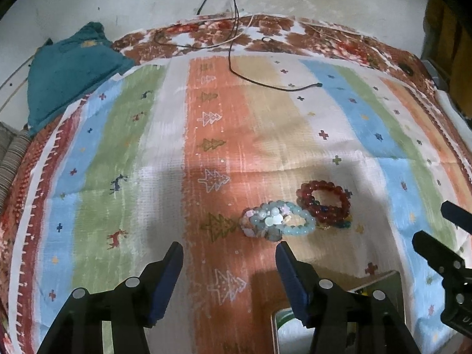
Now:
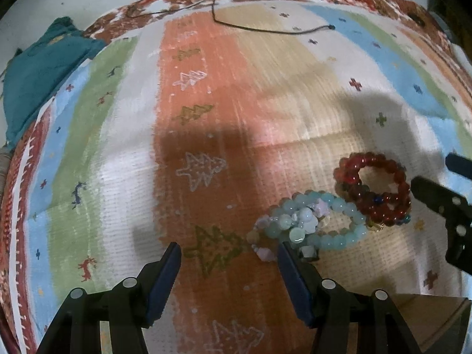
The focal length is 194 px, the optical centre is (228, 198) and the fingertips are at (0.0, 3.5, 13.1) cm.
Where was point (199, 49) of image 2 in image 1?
[217, 95]
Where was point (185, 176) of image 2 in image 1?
[203, 183]
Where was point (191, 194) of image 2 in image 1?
[206, 194]
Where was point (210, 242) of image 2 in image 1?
[216, 222]
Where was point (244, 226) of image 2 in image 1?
[237, 215]
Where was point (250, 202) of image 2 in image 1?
[242, 203]
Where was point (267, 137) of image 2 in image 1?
[256, 166]
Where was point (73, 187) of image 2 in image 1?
[113, 178]
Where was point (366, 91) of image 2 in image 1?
[331, 139]
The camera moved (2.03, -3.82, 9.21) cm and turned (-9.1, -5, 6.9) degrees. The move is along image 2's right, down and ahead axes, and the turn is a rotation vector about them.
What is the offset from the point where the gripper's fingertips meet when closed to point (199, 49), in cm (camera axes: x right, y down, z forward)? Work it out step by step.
Match in image 1: (217, 95)
Lens distortion: too large to triangulate
Depth by eye ~ 21.5 cm
Right of the camera ~ -4.2 cm
Down from the camera ~ -21.2 cm
From the fingertips = (right, down, depth) - fingertips = (-4.2, -21.2, 21.5) - (0.0, 3.5, 13.1) = (-4.2, -24.7, 8.4) cm
Between the fingers? no
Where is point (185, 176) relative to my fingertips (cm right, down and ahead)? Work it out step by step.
Match in image 1: (203, 183)
Lens distortion: small
With the camera's turn undone = (203, 183) rotated by (9.1, 5, -6.9) degrees = (216, 154)
Shift in x = 216 - 185 = 31 px
Pixels from centre = 216 - 228 = -12 px
Depth = (focal length * move right - pixels from centre * move ahead) / shift = (194 * 2.03 - (-12) * 9.21) / 31 = (393.82 - (-110.52)) / 31 = 504.34 / 31 = 16.3 cm
Right of the camera = (x - centre x) * depth / focal length = (185 - 228) * 16.3 / 194 = -3.6 cm
Down from the camera = (y - centre y) * depth / focal length = (176 - 198) * 16.3 / 194 = -1.8 cm
From the fingertips = (right, down, depth) - fingertips = (-3.6, -1.8, 16.3) - (0.0, 3.5, 13.1) = (-3.6, -5.3, 3.2) cm
Between the fingers? no
